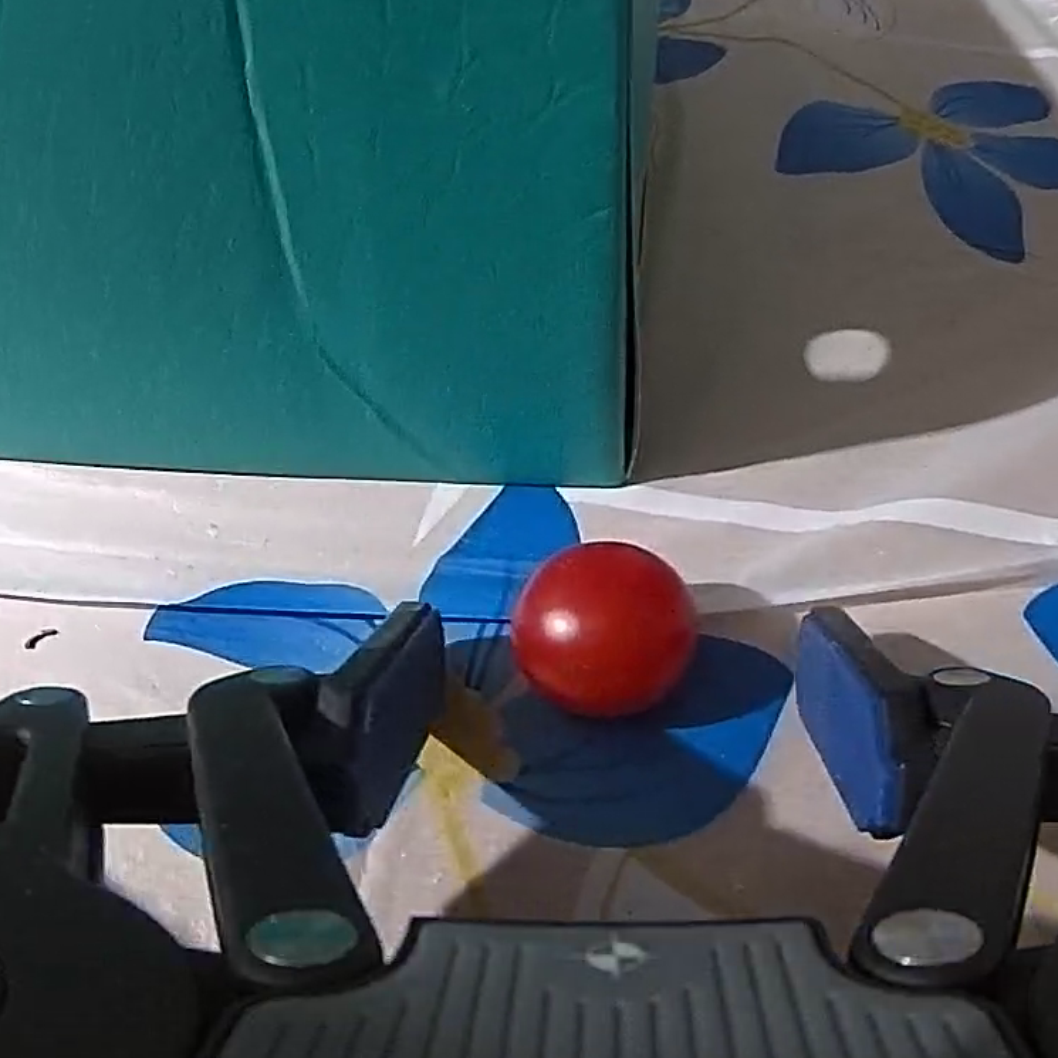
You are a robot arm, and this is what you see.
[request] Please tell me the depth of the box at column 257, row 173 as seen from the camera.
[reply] roughly 148 mm
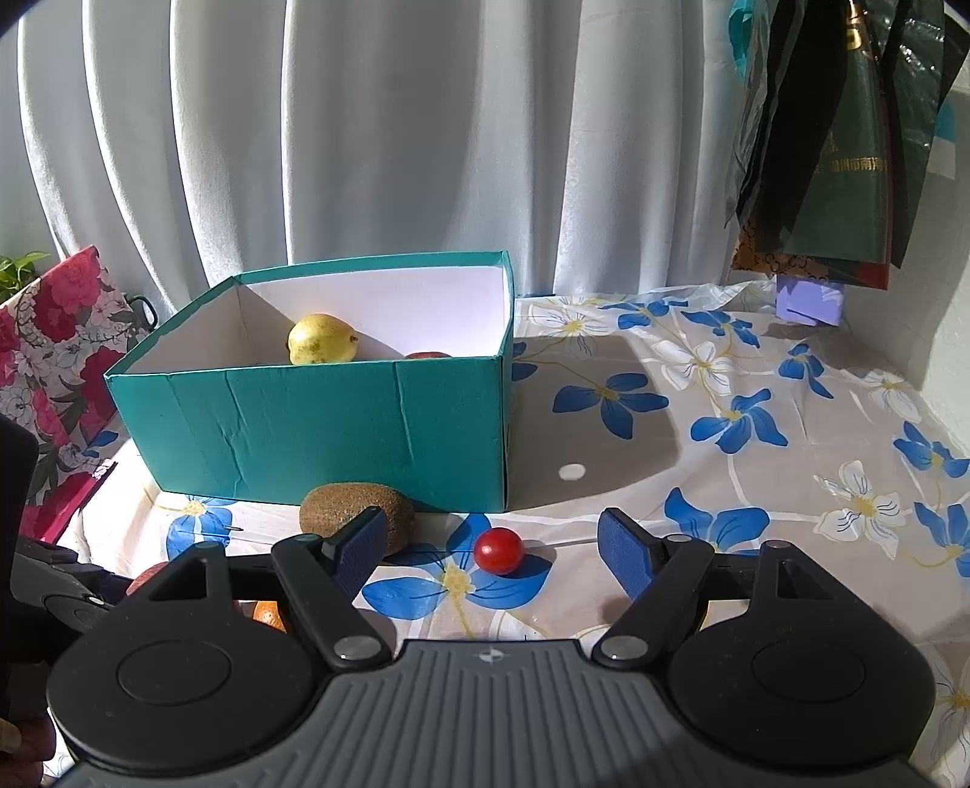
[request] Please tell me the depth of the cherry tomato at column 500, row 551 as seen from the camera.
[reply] roughly 234 mm
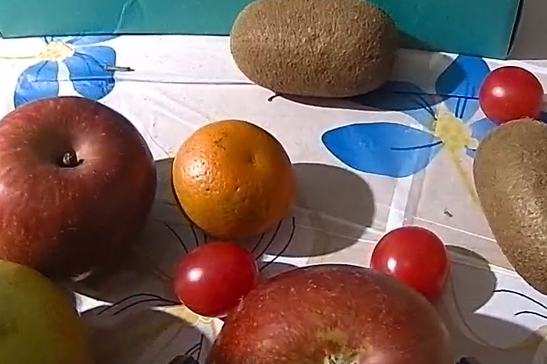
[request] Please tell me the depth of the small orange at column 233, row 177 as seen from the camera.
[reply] roughly 179 mm
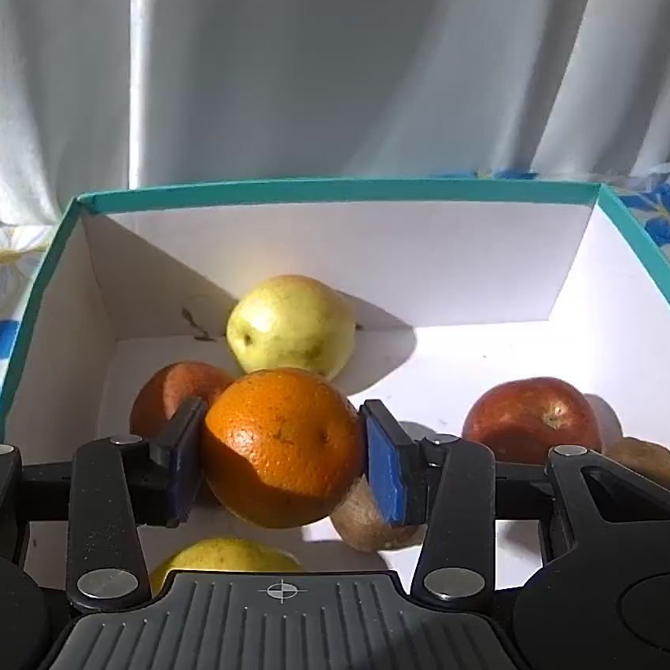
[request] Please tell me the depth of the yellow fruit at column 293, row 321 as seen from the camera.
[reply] roughly 287 mm
